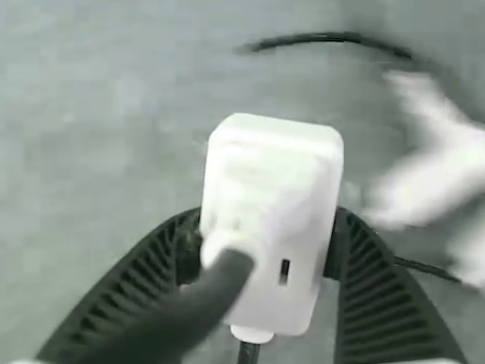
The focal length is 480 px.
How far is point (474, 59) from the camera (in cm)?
23.5
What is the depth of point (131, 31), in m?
0.225
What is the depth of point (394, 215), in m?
0.208
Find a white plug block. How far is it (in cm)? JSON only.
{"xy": [272, 179], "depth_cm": 11.5}
